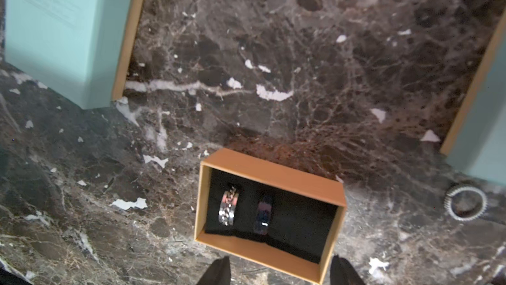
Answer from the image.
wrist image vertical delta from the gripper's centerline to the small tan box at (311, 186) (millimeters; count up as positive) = 20
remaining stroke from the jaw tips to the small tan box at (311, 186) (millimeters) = 31
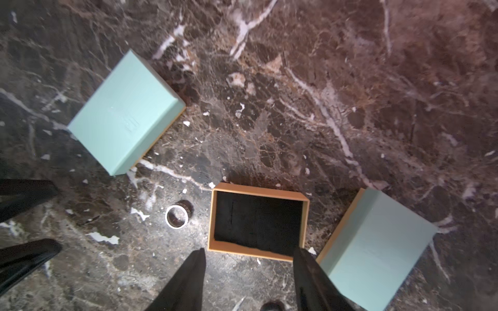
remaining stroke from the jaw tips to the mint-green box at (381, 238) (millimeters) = 31
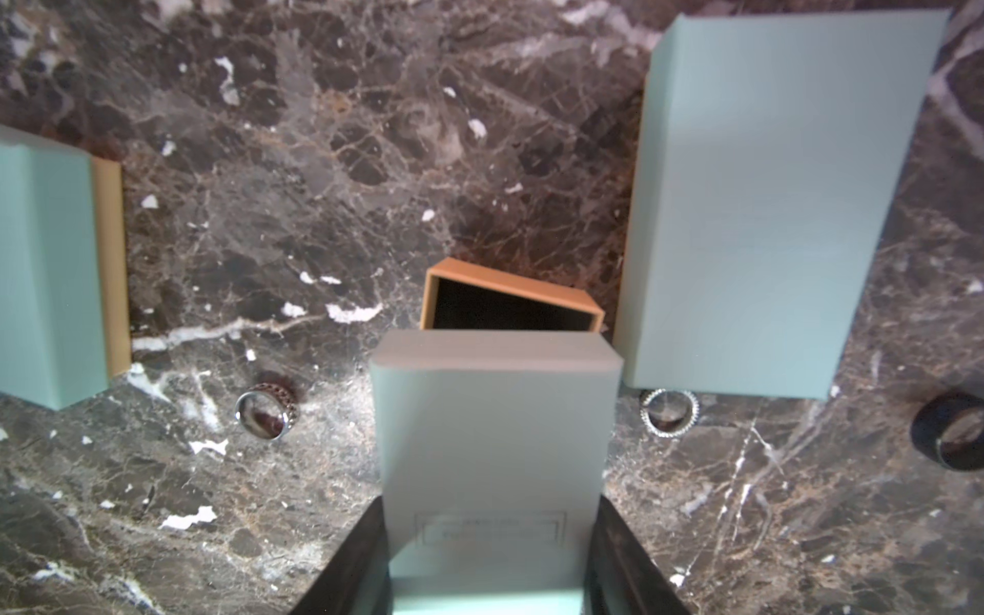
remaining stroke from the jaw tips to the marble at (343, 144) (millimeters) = 59
